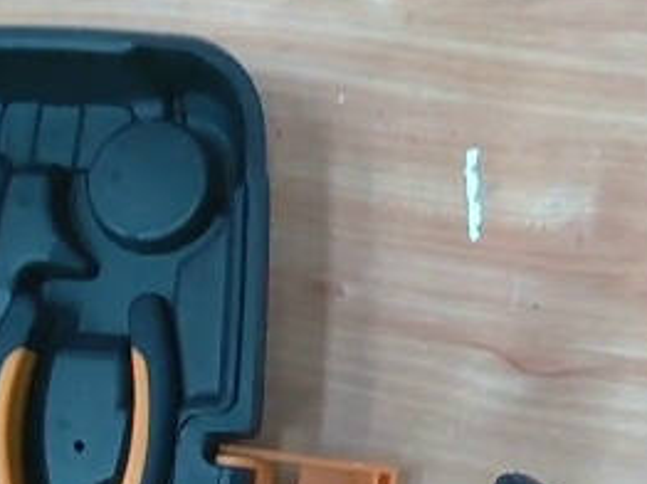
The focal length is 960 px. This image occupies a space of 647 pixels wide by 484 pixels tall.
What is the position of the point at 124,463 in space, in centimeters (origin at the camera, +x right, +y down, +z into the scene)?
(-5.2, 5.8, 24.4)

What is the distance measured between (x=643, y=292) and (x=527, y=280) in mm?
30

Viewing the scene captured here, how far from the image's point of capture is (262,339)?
0.244 metres

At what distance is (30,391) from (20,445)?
1.5 cm

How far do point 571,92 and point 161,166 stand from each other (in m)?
0.115

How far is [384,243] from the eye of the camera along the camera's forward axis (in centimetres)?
27.3

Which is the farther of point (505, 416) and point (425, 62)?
point (425, 62)

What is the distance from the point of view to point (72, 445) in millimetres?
246

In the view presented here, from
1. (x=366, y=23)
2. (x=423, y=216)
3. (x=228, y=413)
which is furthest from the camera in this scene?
(x=366, y=23)

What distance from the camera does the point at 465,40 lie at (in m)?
0.288

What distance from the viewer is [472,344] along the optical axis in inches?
10.26

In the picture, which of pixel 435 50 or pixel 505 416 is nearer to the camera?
pixel 505 416

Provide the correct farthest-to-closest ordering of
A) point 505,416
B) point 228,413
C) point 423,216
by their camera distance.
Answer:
point 423,216 > point 505,416 > point 228,413

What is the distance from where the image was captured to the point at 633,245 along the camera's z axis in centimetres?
26.3

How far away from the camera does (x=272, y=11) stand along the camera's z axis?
30.0cm

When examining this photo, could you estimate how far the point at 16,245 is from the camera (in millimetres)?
267

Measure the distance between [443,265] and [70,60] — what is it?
11.8 centimetres

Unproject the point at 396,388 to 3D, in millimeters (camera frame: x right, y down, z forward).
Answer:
(20, 40, 260)

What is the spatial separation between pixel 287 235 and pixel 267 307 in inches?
1.36

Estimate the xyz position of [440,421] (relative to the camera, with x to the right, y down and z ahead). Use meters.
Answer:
(0.031, 0.048, 0.256)

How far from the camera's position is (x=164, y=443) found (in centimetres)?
23.6

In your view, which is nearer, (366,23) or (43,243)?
(43,243)

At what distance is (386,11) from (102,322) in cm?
12.3
